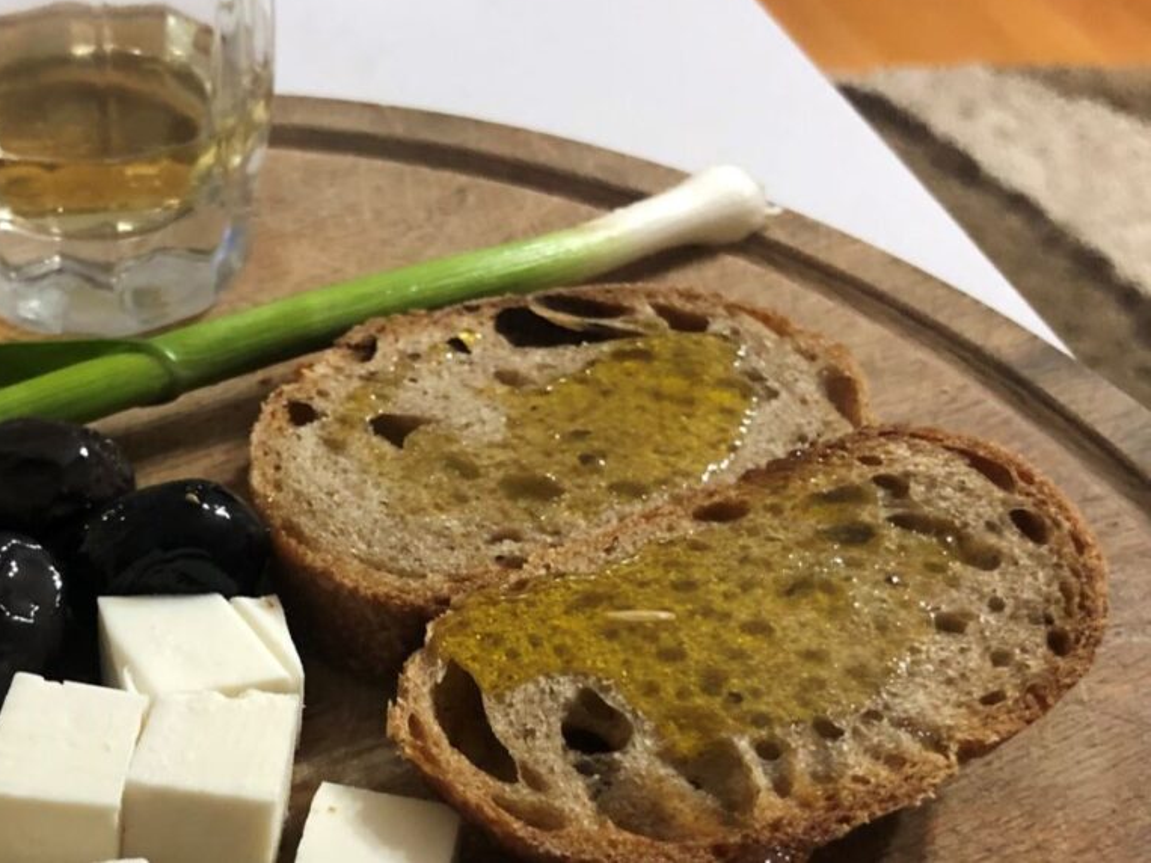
As the crow flies, the slice of bread with olive oil at (515, 441) to the point at (1017, 531) is 3 in.
As the crow flies, the feta cheese cube at (196, 646) to the point at (545, 660) is 2 in.
As the crow flies, the point at (308, 361) to the point at (193, 619) is 3 in.
The depth at the slice of bread with olive oil at (515, 441) is 15 in.
Measured from the camera, the feta cheese cube at (196, 646) is 14 in away.
